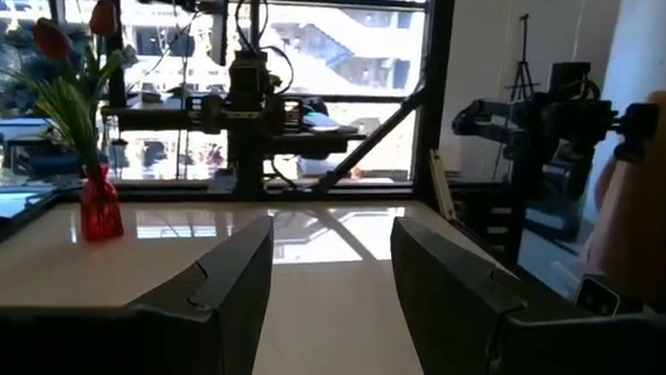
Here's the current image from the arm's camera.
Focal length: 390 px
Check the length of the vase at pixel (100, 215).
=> 11.1 cm
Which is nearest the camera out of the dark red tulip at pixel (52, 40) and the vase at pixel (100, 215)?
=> The dark red tulip
